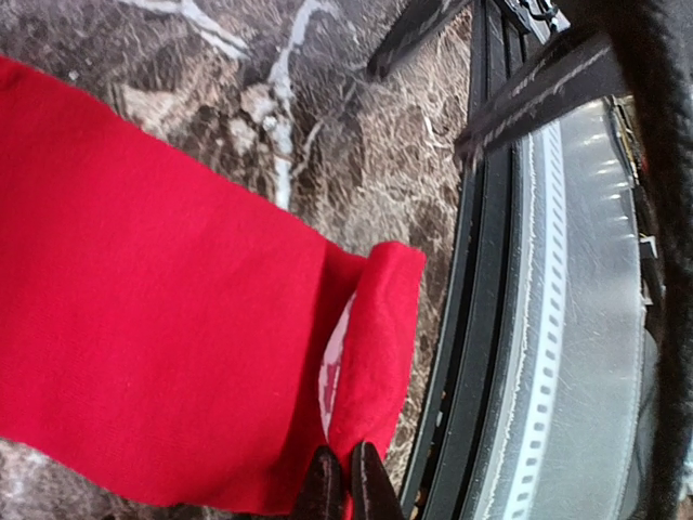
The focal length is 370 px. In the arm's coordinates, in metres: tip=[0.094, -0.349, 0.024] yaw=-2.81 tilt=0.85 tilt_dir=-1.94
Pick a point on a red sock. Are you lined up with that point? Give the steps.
Red sock: pixel (171, 308)
Where the gripper would land if it went straight down: (316, 443)
Offset right in the picture: about -0.043 m
Offset up in the picture: about 0.039 m
Picture right, in the arm's axes = (cos(yaw), sin(yaw)) = (cos(-2.81), sin(-2.81)) = (-0.946, -0.326)
Picture up, in the arm's axes = (-sin(yaw), cos(yaw)) = (0.326, -0.946)
Move = offset right * picture right + offset up * picture up = -0.043 * (-0.946, -0.326) + 0.039 * (0.326, -0.946) = (0.053, -0.023) m
Goal = tip + move = (0.094, -0.349) + (0.053, -0.023) = (0.147, -0.372) m
Length of the move = sqrt(0.053^2 + (-0.023)^2) = 0.058 m
Lined up (within 0.02 m)? 0.058 >= 0.02, so no
